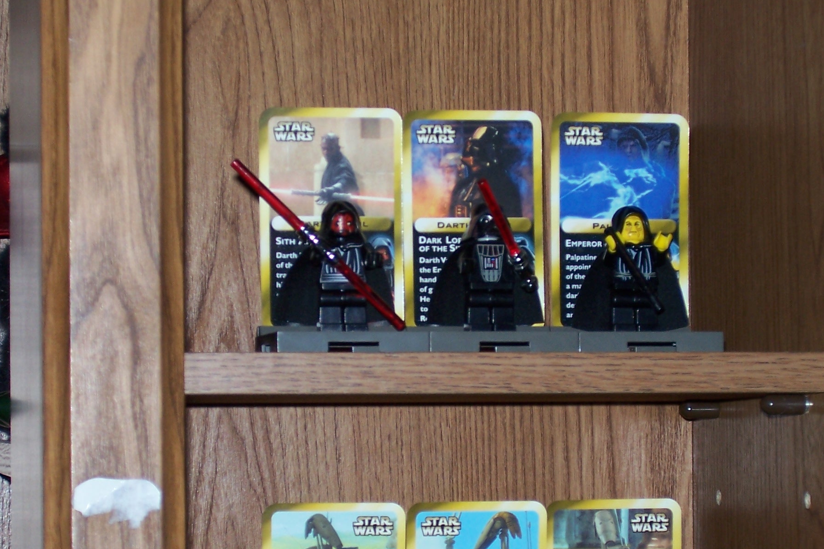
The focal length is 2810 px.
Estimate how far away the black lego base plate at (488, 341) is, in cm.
90.2
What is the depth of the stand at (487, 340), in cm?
90.2
